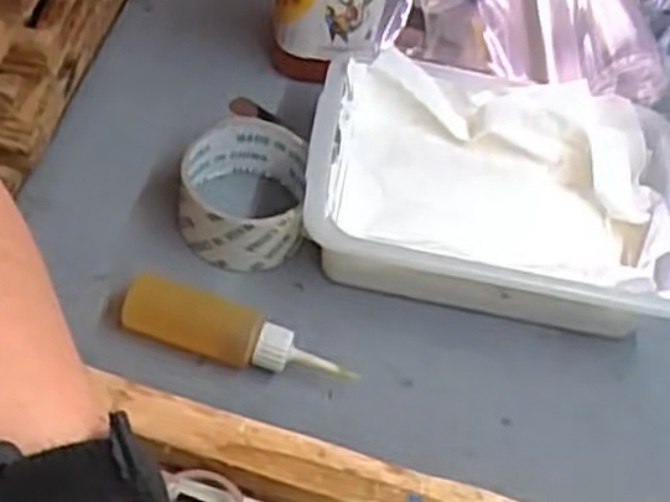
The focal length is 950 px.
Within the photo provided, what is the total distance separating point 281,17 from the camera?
67.4 centimetres

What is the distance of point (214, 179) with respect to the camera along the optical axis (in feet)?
2.071

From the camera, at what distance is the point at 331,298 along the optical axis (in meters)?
0.596

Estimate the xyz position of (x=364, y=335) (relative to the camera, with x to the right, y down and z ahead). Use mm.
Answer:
(18, 50, 575)

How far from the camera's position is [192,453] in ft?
0.997

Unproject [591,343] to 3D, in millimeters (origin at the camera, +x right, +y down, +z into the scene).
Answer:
(160, 57, 604)

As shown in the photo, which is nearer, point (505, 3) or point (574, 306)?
point (574, 306)

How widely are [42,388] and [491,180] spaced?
1.419 feet

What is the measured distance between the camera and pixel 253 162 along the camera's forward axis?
0.628 metres

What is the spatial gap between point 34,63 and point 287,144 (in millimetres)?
165

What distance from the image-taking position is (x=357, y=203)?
60.1 cm

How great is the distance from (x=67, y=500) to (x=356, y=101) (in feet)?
1.476

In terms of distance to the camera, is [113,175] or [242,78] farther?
[242,78]

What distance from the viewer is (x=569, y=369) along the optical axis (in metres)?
0.588

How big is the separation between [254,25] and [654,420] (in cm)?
40.2

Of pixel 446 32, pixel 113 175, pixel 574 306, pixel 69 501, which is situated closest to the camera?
pixel 69 501

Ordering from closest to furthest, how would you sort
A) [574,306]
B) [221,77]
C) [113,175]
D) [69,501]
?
[69,501]
[574,306]
[113,175]
[221,77]

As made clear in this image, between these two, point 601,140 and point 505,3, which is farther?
point 505,3

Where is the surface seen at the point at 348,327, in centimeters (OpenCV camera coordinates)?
(0.8, 4.6, 57.9)

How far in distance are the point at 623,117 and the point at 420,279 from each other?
196mm

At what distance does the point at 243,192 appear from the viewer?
64.8 cm

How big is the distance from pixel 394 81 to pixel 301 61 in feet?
0.276

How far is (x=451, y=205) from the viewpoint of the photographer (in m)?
0.596
